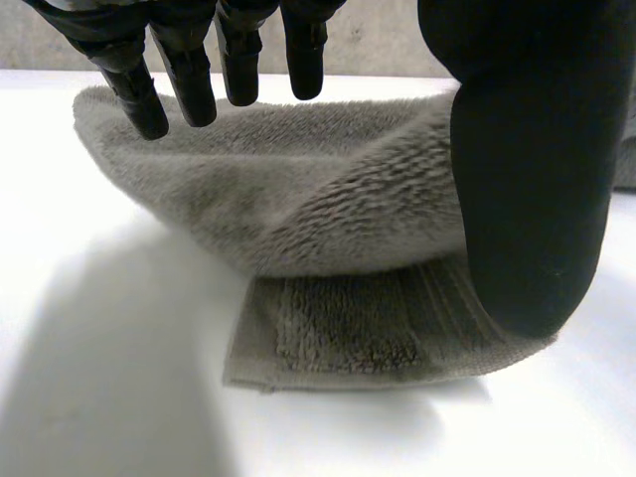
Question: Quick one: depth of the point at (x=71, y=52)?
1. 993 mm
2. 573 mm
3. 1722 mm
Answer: 2

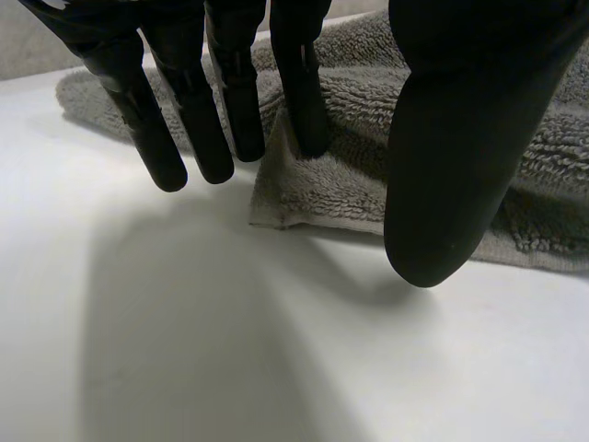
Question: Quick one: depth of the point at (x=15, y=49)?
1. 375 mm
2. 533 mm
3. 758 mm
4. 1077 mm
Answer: 2

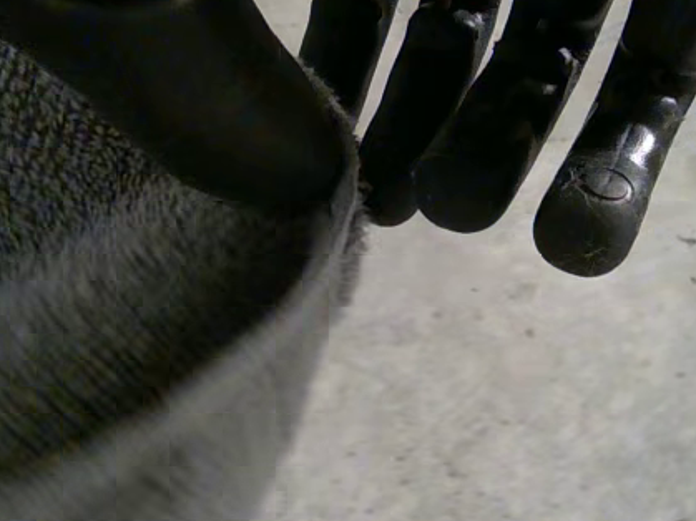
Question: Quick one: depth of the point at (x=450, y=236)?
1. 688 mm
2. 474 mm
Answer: 1

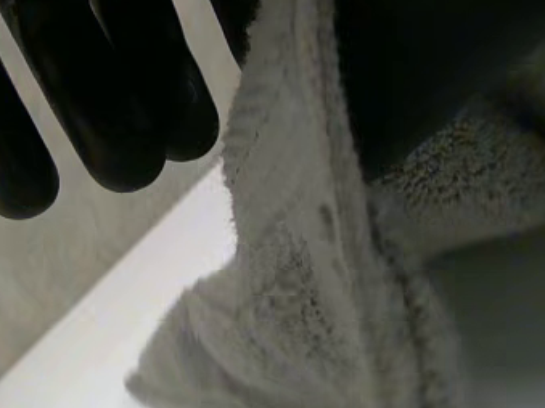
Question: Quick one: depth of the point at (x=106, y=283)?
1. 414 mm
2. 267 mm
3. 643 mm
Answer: 3

